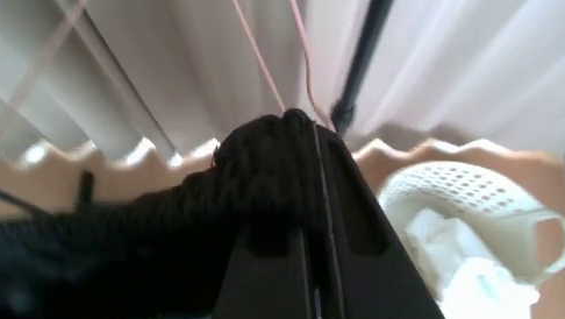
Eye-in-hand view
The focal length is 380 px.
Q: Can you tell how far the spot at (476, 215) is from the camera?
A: around 117.3 cm
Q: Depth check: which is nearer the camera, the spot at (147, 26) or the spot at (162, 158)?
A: the spot at (147, 26)
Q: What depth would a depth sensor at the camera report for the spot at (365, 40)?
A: around 36.3 cm
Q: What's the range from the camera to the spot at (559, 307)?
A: around 122.2 cm
